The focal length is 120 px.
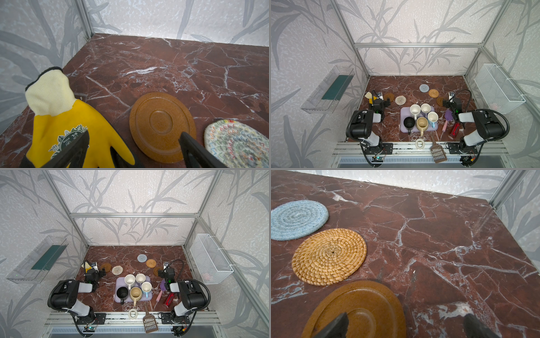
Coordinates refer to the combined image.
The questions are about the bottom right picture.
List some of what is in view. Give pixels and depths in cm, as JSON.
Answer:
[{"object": "rattan coaster", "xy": [329, 256], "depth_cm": 18.4}, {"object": "grey-blue coaster", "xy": [294, 219], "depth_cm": 22.0}]

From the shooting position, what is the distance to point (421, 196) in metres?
0.342

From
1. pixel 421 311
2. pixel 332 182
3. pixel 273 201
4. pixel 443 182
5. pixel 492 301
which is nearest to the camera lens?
pixel 421 311

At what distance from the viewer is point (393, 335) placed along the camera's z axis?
13.4 cm

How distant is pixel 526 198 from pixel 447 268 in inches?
13.61

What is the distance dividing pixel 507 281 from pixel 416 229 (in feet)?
0.614

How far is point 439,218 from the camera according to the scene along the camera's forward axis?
29.0 centimetres

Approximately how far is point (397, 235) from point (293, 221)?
0.198m

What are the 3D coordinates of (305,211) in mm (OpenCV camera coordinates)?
(-204, -82, 236)

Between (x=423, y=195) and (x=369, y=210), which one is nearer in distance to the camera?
(x=369, y=210)

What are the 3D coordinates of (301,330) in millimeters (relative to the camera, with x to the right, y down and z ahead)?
(-119, 81, 132)

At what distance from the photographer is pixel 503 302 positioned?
0.184 meters

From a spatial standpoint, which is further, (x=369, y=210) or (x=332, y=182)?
(x=332, y=182)

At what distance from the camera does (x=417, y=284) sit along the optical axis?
18.0 cm

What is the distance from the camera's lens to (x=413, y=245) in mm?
226

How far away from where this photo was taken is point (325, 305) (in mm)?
140

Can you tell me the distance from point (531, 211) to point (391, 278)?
1.358 ft

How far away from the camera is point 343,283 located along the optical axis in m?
0.168
